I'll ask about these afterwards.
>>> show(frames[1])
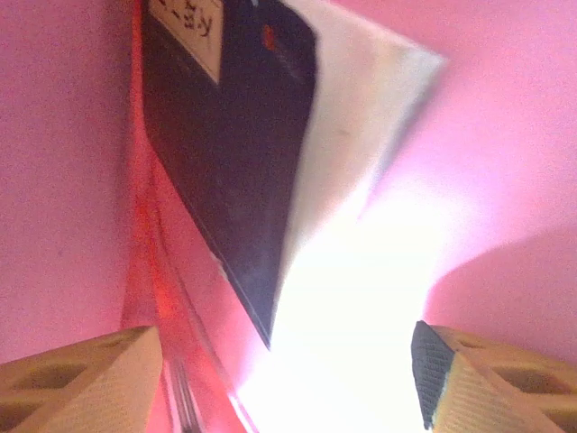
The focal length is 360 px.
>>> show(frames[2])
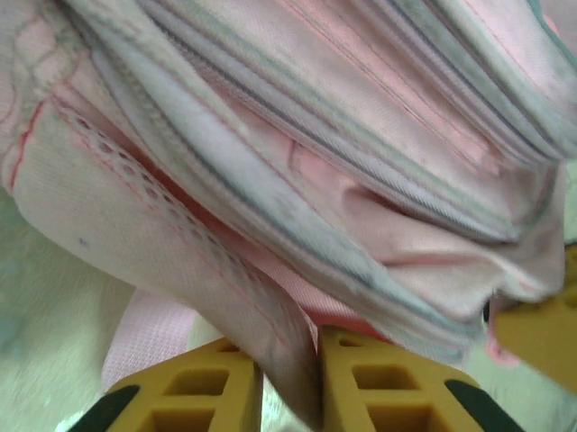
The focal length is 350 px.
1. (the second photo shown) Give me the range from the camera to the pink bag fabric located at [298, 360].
The camera depth at the pink bag fabric located at [298, 360] is 0.075 m.
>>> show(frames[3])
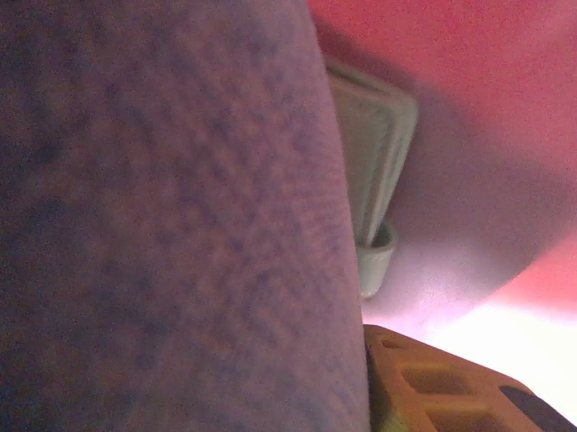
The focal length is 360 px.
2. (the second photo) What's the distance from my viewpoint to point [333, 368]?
From where the picture was taken, point [333, 368] is about 0.069 m away.
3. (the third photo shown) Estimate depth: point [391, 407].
Looking through the camera, point [391, 407] is about 0.057 m away.
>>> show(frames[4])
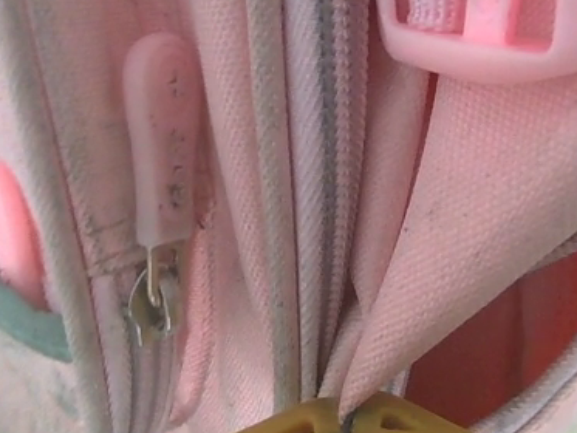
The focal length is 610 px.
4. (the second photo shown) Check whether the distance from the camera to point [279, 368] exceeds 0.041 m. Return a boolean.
True
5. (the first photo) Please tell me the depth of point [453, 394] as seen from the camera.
The z-distance from the camera to point [453, 394] is 0.073 m.
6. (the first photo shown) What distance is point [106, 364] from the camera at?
The range from the camera to point [106, 364] is 0.069 m.
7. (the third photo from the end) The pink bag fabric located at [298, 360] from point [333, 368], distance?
The 3D distance between the pink bag fabric located at [298, 360] and point [333, 368] comes to 0.009 m.
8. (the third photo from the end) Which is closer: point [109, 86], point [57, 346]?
Of the two, point [109, 86] and point [57, 346], the one nearest the camera is point [109, 86].
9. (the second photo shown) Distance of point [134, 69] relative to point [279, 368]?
Measured point to point, point [279, 368] and point [134, 69] are 0.071 m apart.
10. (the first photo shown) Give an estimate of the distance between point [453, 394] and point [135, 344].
As the crow flies, point [453, 394] to point [135, 344] is 0.070 m.
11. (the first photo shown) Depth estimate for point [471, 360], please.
Point [471, 360] lies at roughly 0.070 m from the camera.
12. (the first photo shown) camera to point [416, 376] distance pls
Measured from the camera, point [416, 376] is 0.092 m away.
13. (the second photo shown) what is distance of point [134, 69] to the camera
Point [134, 69] sits 0.075 m from the camera.
